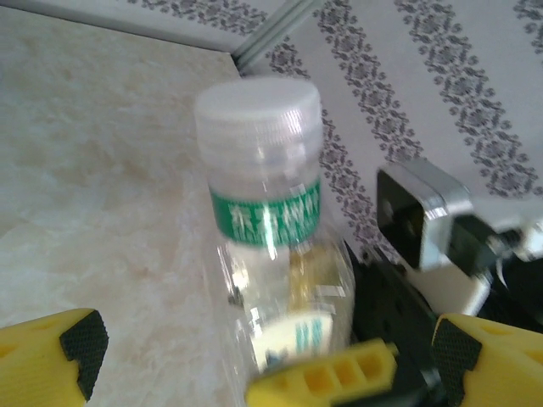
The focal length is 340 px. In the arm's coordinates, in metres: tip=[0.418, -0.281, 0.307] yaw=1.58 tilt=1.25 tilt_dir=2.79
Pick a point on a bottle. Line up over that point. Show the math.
Bottle: pixel (277, 263)
Spot straight below the gripper: left of the image
Offset right in the image ≈ 0.007 m
Offset up in the image ≈ 0.024 m
Image right, in the arm's axes = (cos(yaw), sin(yaw)) = (cos(1.58), sin(1.58)) = (-0.009, 1.000)
Image up, in the arm's axes = (-sin(yaw), cos(yaw)) = (-1.000, -0.009)
Move = offset right × image right + offset up × image up = 0.007 × (-0.009, 1.000) + 0.024 × (-1.000, -0.009) = (-0.024, 0.007) m
New position = tip + move = (0.418, -0.281) + (-0.024, 0.007) = (0.394, -0.274) m
Distance to move = √((-0.024)² + 0.007²) = 0.025 m
Already lined up (within 0.02 m)? 0.025 ≥ 0.02, so no
